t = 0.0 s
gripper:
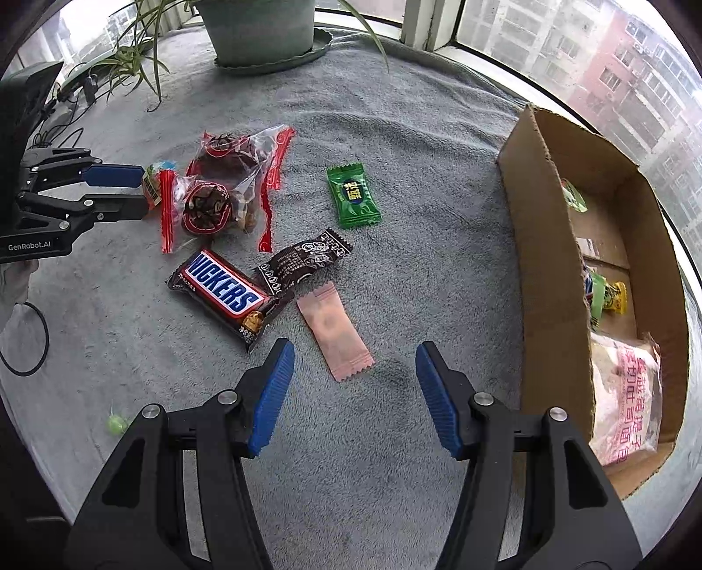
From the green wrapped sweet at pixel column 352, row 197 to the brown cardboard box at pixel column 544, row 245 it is 0.117 m.
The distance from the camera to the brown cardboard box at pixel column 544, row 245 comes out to 0.121 m.
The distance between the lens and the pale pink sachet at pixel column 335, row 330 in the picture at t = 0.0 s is 0.136 m.
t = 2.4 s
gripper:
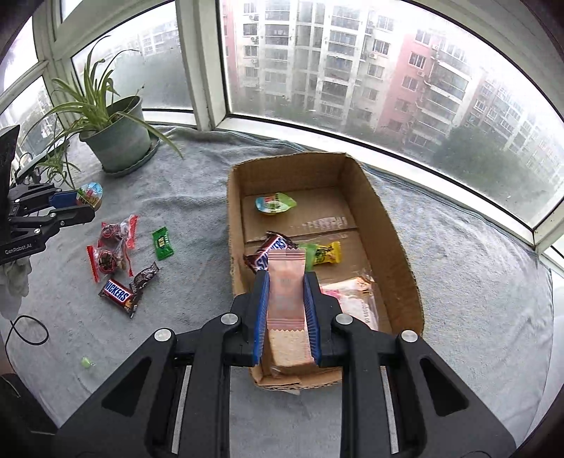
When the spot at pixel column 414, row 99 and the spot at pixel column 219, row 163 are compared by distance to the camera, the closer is the spot at pixel column 414, row 99.
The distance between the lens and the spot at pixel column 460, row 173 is 0.312 m.
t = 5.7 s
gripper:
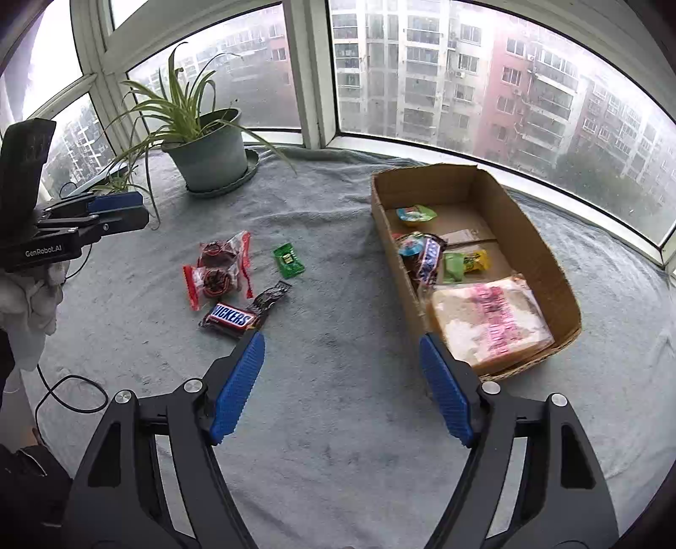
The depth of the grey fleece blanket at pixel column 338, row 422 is 0.197 m.
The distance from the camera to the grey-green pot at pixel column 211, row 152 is 0.341 m.
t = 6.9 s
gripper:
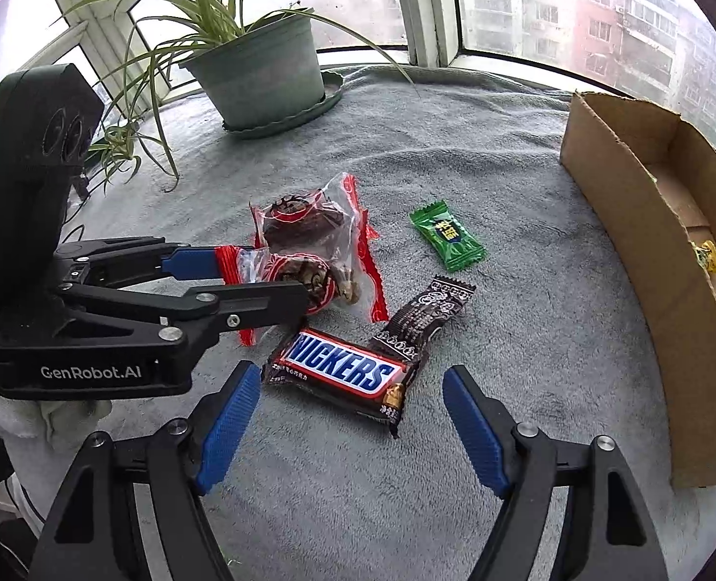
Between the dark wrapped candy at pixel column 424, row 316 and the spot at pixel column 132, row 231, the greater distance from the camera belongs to the spot at pixel column 132, row 231.
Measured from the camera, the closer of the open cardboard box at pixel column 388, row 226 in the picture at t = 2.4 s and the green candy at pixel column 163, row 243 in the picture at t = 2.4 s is the open cardboard box.
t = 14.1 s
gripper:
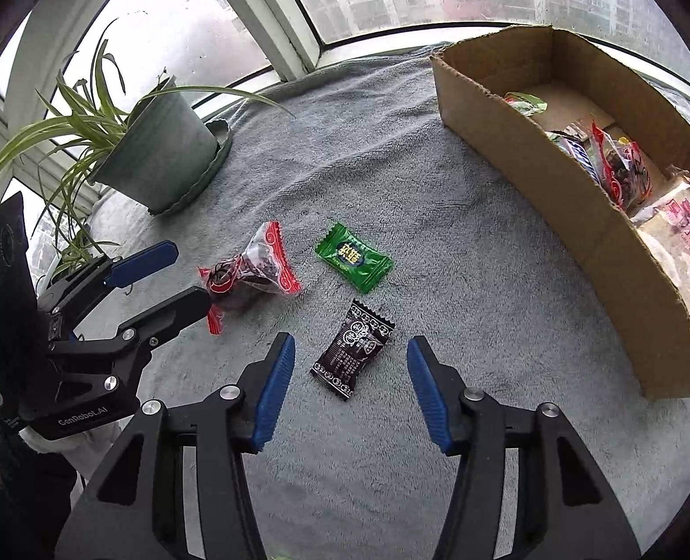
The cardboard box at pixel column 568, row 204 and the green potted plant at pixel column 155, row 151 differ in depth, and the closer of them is the cardboard box.
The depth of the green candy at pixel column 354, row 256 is 0.161 m.
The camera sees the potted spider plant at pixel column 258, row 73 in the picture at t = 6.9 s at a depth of 0.211 m.
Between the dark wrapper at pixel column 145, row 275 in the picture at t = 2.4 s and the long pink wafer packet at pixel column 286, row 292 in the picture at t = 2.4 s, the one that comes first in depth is the long pink wafer packet.
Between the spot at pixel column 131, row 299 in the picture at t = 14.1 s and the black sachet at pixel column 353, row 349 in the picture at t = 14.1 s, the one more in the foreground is the black sachet at pixel column 353, row 349 in the picture at t = 14.1 s.
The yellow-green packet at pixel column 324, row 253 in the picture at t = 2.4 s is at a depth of 0.254 m.
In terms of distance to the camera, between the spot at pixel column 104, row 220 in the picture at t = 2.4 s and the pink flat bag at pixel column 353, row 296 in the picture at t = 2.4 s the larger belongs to the spot at pixel column 104, row 220 in the picture at t = 2.4 s.
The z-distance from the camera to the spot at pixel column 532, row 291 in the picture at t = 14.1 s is 0.122 m.
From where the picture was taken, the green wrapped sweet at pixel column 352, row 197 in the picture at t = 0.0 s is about 0.161 m away.
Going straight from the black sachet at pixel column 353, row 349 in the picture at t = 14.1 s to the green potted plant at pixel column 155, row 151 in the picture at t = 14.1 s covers 0.254 m.
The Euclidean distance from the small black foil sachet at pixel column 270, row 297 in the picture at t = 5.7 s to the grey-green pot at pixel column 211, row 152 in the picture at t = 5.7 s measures 0.259 m.
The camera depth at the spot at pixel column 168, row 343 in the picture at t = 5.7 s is 0.246 m.
